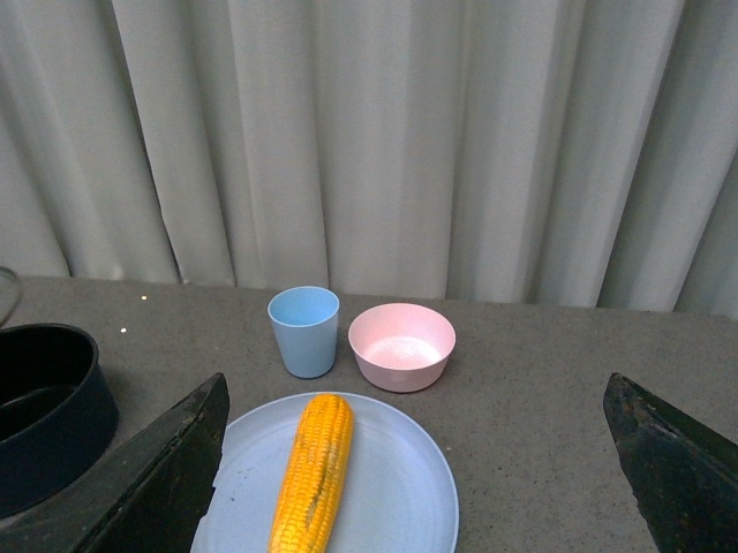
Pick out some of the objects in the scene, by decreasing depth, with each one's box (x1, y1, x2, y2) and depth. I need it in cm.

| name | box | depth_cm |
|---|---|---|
| pink bowl | [348, 303, 455, 393] | 55.6 |
| blue cup | [268, 286, 339, 379] | 53.7 |
| white plate | [191, 393, 459, 553] | 38.6 |
| black pot | [0, 324, 119, 518] | 37.4 |
| yellow corn cob | [268, 394, 354, 553] | 33.6 |

